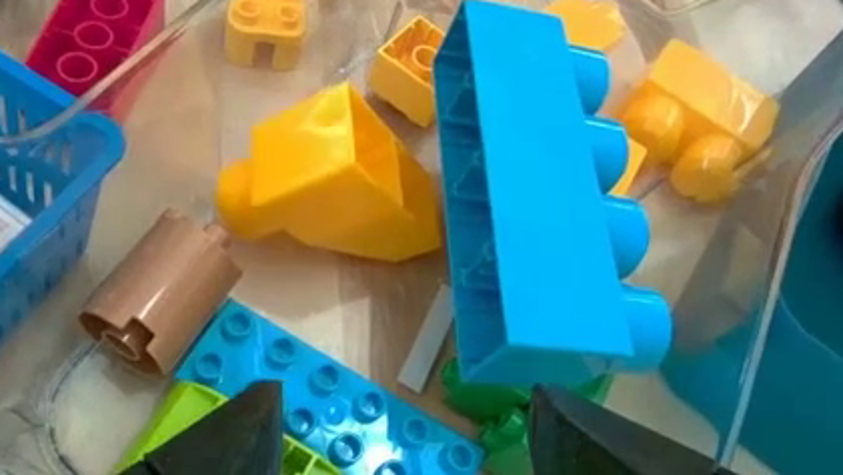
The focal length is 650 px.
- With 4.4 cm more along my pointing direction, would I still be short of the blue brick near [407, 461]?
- yes
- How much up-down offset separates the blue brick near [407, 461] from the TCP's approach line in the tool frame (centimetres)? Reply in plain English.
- The TCP, moving up or down in the tool frame to center on the blue brick near [407, 461], needs to go 6.2 cm down.
